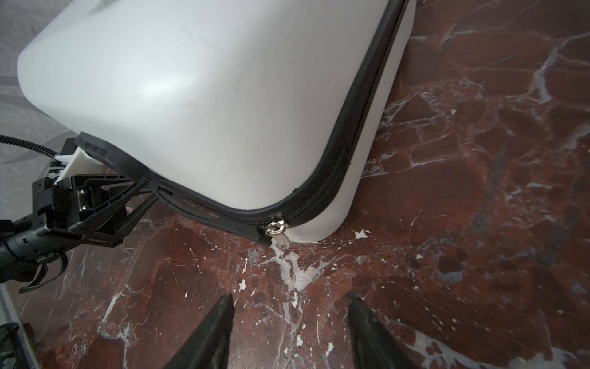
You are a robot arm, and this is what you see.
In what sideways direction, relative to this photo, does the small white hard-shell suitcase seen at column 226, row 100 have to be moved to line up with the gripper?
right
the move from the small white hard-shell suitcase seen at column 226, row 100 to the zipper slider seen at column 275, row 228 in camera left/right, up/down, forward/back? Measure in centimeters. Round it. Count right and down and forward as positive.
(1, 6, 6)
